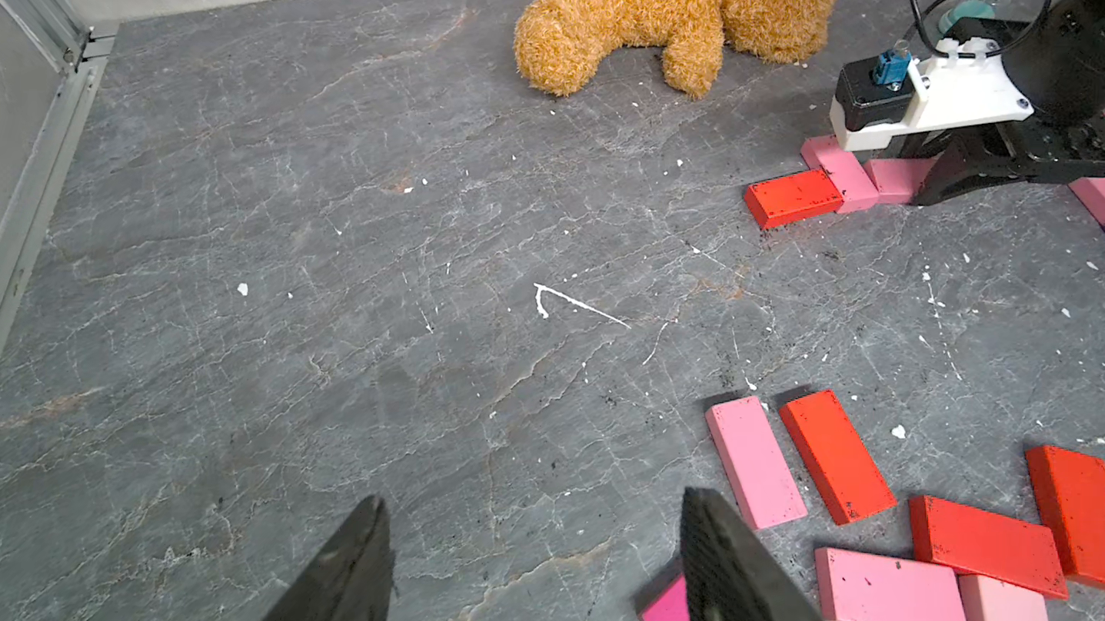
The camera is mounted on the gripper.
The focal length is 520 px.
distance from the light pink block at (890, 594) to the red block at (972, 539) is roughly 5.2 centimeters
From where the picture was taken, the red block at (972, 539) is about 24.9 centimeters away.
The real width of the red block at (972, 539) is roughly 2.9 centimeters.
